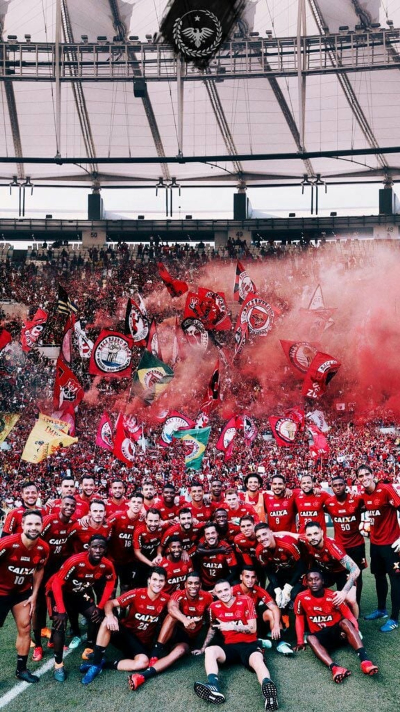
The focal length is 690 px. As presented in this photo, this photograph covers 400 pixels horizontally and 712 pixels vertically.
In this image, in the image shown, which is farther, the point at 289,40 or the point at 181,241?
the point at 181,241

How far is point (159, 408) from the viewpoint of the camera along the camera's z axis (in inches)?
1045

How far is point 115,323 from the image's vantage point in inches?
1133

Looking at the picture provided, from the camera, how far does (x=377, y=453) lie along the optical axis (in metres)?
21.2

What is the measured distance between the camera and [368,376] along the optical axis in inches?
1104

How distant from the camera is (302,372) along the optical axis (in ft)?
67.8

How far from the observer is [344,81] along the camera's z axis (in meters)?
27.8

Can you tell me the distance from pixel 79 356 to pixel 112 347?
10479 millimetres

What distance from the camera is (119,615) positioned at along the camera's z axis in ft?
24.0

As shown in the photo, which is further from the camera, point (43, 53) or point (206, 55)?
point (43, 53)

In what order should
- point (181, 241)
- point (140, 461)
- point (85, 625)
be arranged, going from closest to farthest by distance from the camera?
point (85, 625) → point (140, 461) → point (181, 241)

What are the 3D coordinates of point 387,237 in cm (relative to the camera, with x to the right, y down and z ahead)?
(925, -584, 3422)

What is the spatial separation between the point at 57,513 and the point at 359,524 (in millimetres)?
3551

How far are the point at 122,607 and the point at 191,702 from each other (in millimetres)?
1303

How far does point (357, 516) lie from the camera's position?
820 centimetres

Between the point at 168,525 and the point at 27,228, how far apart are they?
30.1 m

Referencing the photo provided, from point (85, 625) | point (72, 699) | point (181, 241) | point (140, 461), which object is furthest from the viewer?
point (181, 241)

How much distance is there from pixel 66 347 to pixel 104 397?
316 inches

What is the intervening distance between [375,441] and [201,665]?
17083 millimetres

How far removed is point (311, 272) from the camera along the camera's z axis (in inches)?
1219

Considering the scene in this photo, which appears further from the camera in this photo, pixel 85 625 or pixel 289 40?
pixel 289 40

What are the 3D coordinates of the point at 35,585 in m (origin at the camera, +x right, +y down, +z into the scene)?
(-1.69, 2.36, 7.14)

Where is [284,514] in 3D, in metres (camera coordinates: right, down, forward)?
(1.05, 1.98, 8.68)
